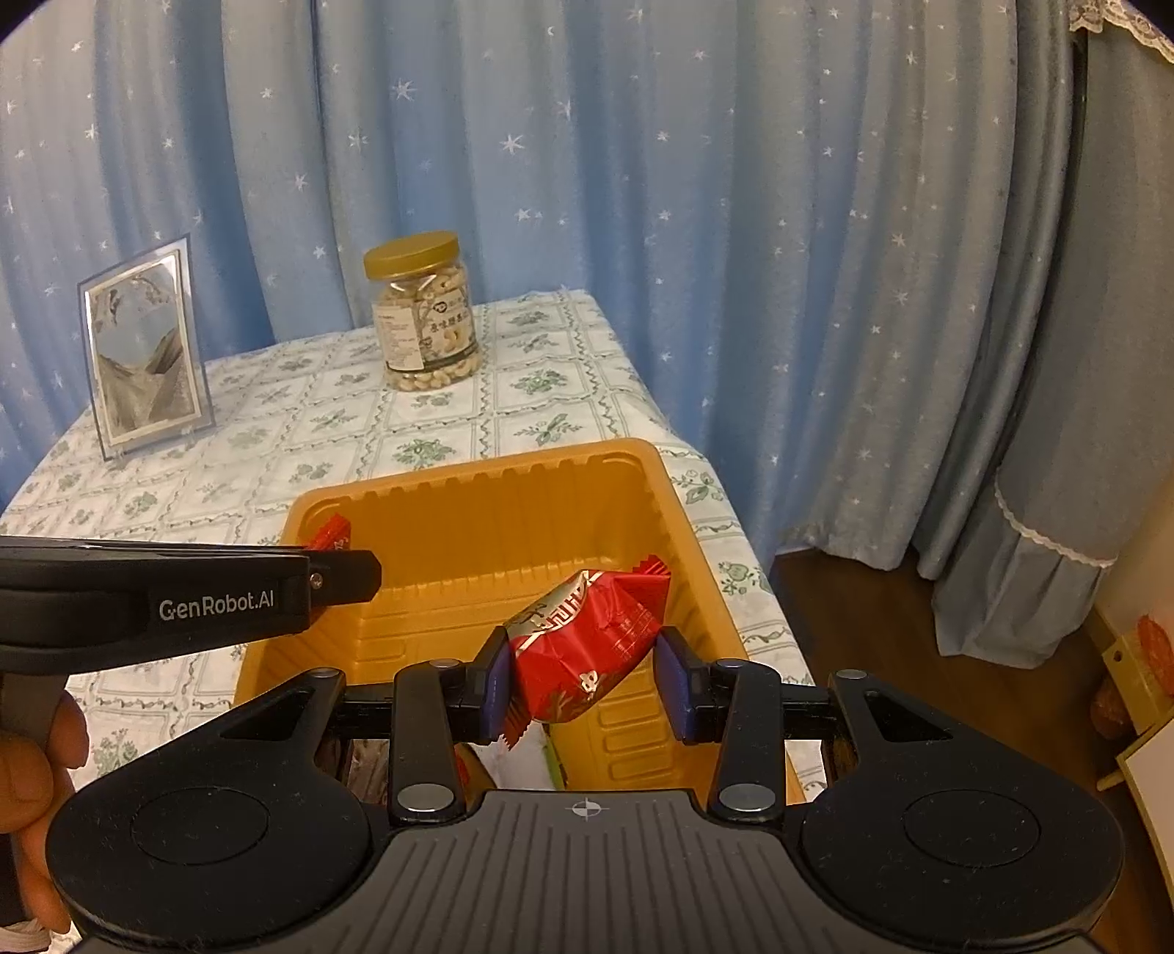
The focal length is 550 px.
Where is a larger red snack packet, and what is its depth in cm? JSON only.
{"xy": [587, 645], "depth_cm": 13.1}
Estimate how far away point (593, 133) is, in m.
0.62
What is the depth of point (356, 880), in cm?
4.3
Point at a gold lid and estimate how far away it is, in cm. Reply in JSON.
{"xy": [412, 255], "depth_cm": 43.7}
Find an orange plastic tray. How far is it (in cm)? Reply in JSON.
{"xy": [470, 498], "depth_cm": 30.3}
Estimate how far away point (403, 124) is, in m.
0.58
